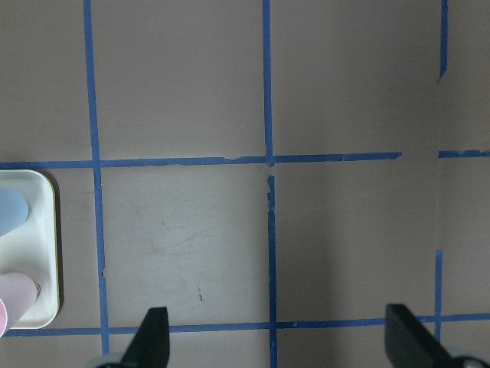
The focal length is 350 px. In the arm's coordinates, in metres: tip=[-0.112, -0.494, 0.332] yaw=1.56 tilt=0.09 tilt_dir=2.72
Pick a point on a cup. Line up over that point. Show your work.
Cup: pixel (14, 208)
Spot straight below the gripper: (249, 218)
Offset right in the picture ≈ -0.302 m
Offset up in the picture ≈ 0.024 m
Picture right, in the arm's axes = (cos(yaw), sin(yaw)) = (cos(1.56), sin(1.56)) = (0.011, 1.000)
Picture up, in the arm's axes = (-sin(yaw), cos(yaw)) = (-1.000, 0.011)
Move = offset right × picture right + offset up × picture up = -0.302 × (0.011, 1.000) + 0.024 × (-1.000, 0.011) = (-0.027, -0.302) m
Goal = tip + move = (-0.112, -0.494) + (-0.027, -0.302) = (-0.139, -0.796) m
Length of the move = √((-0.027)² + (-0.302)²) = 0.303 m
Lined up before the move (within 0.02 m)? 0.303 ≥ 0.02, so no
